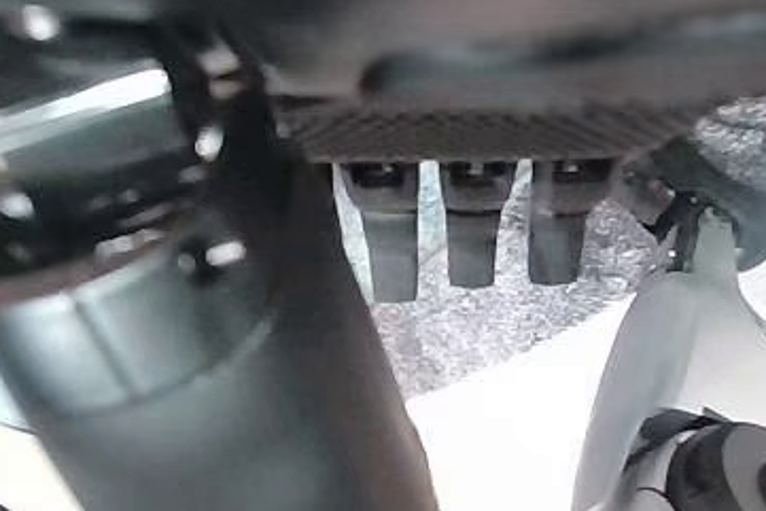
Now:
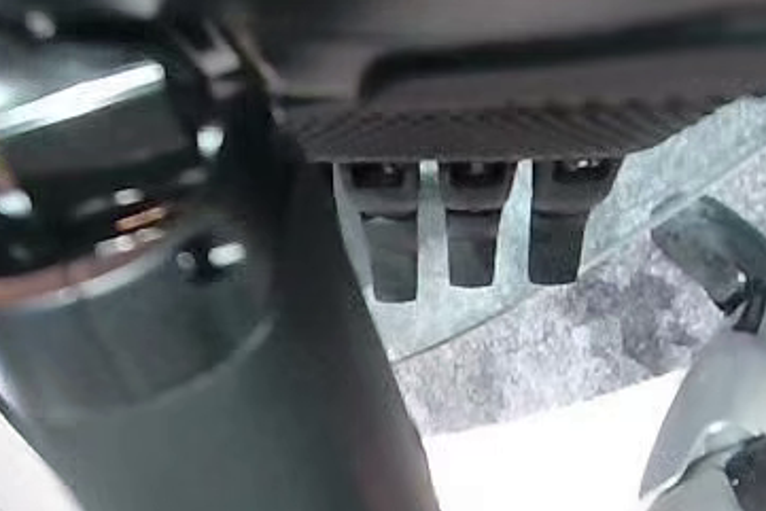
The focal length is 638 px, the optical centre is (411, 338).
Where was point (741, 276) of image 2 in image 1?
[670, 193]
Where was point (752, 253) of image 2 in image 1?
[677, 161]
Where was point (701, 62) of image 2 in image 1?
on the gripper
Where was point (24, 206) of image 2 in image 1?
on the gripper
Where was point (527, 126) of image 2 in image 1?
on the gripper
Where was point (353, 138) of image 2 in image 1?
on the gripper
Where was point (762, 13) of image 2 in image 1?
on the gripper
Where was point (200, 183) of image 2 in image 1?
on the gripper
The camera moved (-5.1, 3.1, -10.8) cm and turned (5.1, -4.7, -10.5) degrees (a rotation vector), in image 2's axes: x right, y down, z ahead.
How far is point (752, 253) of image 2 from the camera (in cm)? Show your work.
Match in image 1: (677, 161)
Lens distortion: small
Without the rotation = (677, 161) rotated by (-5.1, 4.7, 10.5) degrees = (759, 272)
Shift in y = 272 - 253 = 19 px
Pixels from centre = 272 - 338 = -66 px
Depth = (focal length · move down - pixels from centre · move ahead) / shift = (638 · 3.1 - (-66) · (-10.8)) / 19 = (1977.8 - 712.8) / 19 = 1265 / 19 = 66.6 cm
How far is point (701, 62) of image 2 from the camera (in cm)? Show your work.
Match in image 1: it moves with the camera, so can't triangulate
Estimated depth ≈ 5.6 cm
